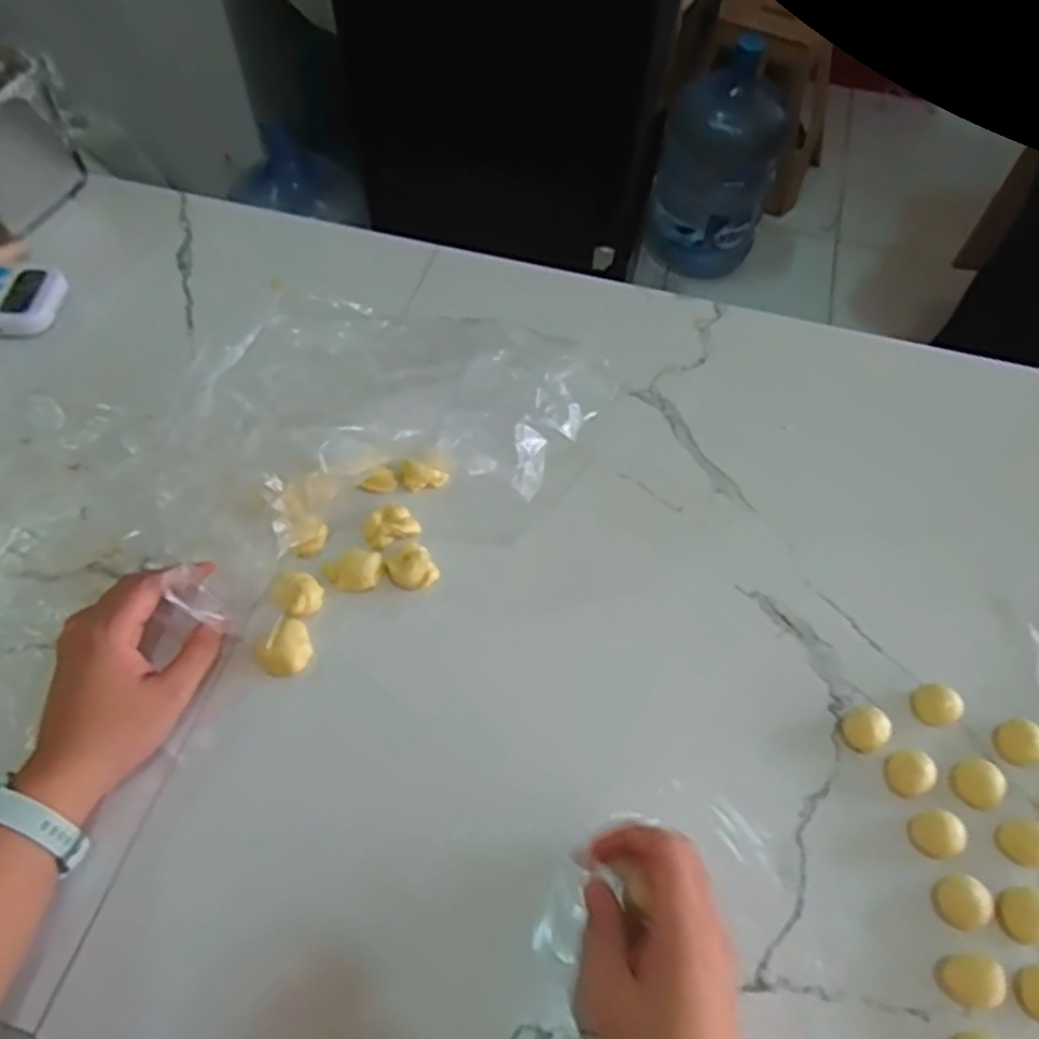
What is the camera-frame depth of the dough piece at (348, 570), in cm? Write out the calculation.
Opposite edges: (321, 569), (383, 569)
Actual size parallel to the image plane: about 4.0 cm
Size in the image = 383 - 321 = 62 px
Focal length: about 750 px
Depth = focal length * actual size / size in the image = 750 * 4.0 / 62 = 48.4 cm
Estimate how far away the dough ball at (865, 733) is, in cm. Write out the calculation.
Opposite edges: (838, 728), (892, 728)
Actual size parallel to the image plane: about 3.1 cm
Size in the image = 892 - 838 = 54 px
Depth = focal length * actual size / size in the image = 750 * 3.1 / 54 = 43.1 cm
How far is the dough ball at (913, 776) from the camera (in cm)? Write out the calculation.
Opposite edges: (883, 773), (937, 773)
Actual size parallel to the image plane: about 3.1 cm
Size in the image = 937 - 883 = 54 px
Depth = focal length * actual size / size in the image = 750 * 3.1 / 54 = 43.1 cm
